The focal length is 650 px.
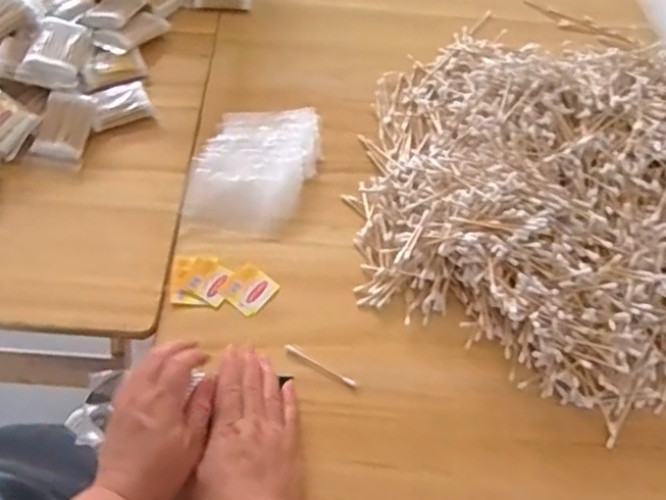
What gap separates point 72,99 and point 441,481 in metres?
0.551

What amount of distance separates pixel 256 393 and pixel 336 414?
0.252ft

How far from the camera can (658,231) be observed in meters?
0.640

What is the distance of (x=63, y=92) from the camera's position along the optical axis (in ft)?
2.386

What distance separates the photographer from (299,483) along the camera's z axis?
1.759 ft

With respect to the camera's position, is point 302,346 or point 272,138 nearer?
point 302,346

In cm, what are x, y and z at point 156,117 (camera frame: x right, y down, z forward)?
(-20.5, -15.4, 74.6)

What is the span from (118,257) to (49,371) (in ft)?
1.806

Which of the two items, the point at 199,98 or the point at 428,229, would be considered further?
the point at 199,98

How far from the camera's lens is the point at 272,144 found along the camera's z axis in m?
0.717

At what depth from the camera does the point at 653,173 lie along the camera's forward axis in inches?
25.96

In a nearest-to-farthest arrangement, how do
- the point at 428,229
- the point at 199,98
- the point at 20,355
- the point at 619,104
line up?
the point at 428,229 → the point at 619,104 → the point at 199,98 → the point at 20,355

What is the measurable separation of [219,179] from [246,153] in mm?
45

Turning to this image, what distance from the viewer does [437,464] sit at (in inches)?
21.82

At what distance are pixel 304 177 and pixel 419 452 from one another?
306mm

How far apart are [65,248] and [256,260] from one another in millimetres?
194

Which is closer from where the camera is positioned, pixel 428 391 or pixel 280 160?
pixel 428 391

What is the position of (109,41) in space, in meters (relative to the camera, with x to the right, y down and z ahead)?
(-0.273, -0.255, 0.779)

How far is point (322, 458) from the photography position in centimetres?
55.1

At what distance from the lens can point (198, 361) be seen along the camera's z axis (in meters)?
0.529

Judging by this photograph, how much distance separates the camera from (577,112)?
698 mm

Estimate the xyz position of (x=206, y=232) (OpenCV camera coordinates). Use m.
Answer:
(-0.131, -0.018, 0.667)

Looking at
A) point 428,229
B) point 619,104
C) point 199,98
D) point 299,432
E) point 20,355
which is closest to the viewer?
point 299,432
